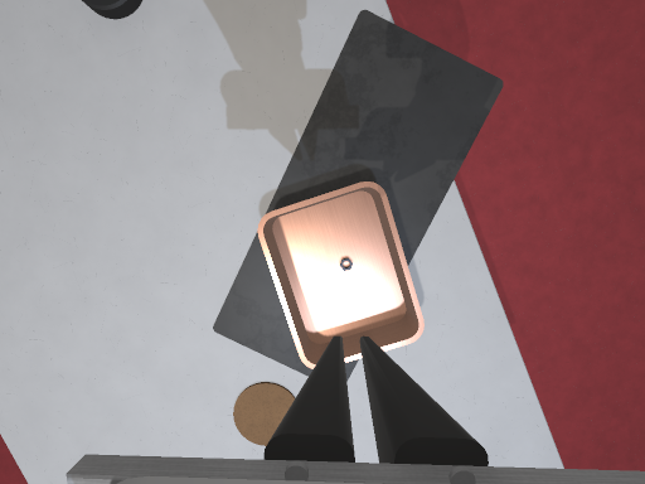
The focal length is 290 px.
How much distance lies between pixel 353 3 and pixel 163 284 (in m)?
0.478

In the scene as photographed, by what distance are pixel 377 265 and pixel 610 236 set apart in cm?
127.3

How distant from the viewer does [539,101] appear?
3.625ft

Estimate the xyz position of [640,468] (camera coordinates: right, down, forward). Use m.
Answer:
(1.344, 0.955, 1.241)

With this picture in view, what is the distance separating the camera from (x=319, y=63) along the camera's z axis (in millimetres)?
404

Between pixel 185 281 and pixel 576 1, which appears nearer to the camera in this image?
pixel 185 281

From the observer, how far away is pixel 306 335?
43.0 cm

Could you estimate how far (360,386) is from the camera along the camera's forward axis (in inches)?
17.68

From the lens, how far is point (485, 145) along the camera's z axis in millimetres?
1124

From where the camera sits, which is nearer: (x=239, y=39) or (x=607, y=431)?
(x=239, y=39)

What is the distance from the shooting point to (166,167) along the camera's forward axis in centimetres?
42.2

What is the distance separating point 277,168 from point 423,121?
8.43 inches

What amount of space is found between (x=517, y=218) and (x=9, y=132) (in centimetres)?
141.4

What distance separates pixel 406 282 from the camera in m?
0.371

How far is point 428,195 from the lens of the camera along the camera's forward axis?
0.417 metres

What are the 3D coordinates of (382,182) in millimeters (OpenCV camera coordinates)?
(85, -85, 417)

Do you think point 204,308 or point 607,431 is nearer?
point 204,308
